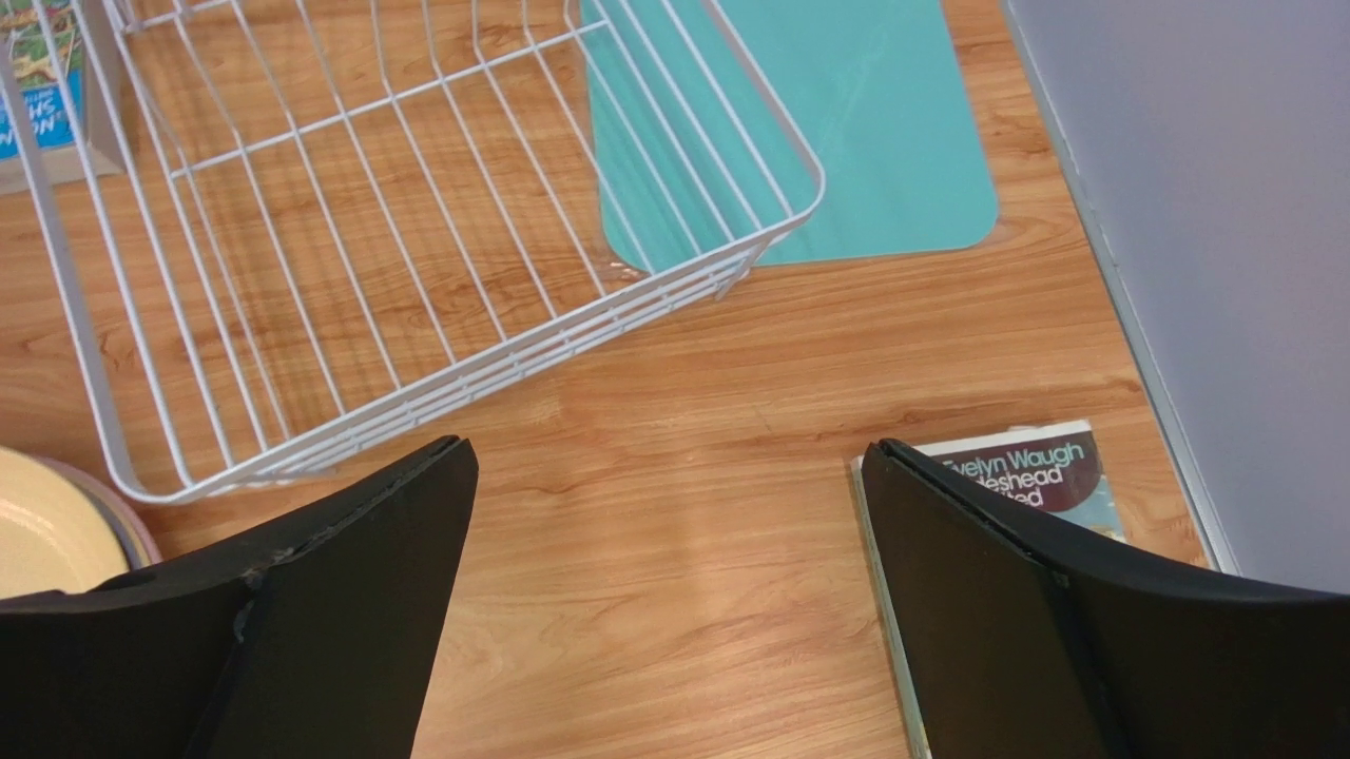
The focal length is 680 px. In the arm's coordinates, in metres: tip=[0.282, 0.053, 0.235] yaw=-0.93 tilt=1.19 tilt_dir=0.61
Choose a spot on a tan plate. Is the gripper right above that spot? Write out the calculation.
Tan plate: pixel (58, 541)
Spot straight below the gripper: (642, 538)
Error right in the image ≈ -0.281 m
Error up in the image ≈ -0.004 m
Image right, in the arm's axes = (cos(yaw), sin(yaw)) = (cos(-0.93), sin(-0.93)) = (0.598, -0.802)
Image up, in the arm's axes = (-sin(yaw), cos(yaw)) = (0.802, 0.598)
Move = error right × image right + error up × image up = -0.281 × (0.598, -0.802) + (-0.004) × (0.802, 0.598) = (-0.171, 0.223) m
Target = tip + move = (0.282, 0.053) + (-0.171, 0.223) = (0.111, 0.276) m
Length of the move = √((-0.171)² + 0.223²) = 0.281 m
Lined up (within 0.02 m)? 0.281 ≥ 0.02, so no
